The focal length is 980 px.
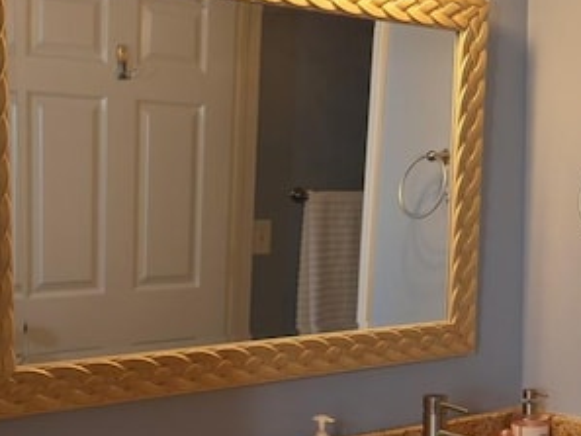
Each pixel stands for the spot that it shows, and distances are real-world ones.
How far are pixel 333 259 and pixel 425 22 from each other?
48cm

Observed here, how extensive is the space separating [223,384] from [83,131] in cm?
47

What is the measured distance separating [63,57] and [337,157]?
54 cm

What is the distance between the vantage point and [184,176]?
5.31ft

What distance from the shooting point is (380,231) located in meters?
1.89

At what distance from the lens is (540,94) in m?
2.03

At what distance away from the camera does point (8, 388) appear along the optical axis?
144 centimetres

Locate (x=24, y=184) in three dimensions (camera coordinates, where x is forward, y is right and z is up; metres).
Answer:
(1.46, -0.39, 0.05)

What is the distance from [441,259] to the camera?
6.38 ft

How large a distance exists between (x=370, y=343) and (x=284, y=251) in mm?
262

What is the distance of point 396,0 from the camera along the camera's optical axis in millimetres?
1832

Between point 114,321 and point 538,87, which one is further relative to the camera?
point 538,87

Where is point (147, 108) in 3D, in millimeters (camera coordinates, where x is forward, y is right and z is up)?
(1568, -221, 169)

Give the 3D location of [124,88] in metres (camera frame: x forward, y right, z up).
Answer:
(1.54, -0.25, 0.20)

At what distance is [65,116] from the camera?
1.49m

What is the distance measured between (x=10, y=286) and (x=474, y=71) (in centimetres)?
100

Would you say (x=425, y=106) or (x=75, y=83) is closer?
(x=75, y=83)

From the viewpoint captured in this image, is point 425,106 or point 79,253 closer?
point 79,253

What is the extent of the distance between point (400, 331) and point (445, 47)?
1.84 feet

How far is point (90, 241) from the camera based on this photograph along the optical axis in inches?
60.2

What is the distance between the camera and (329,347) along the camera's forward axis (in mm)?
1774
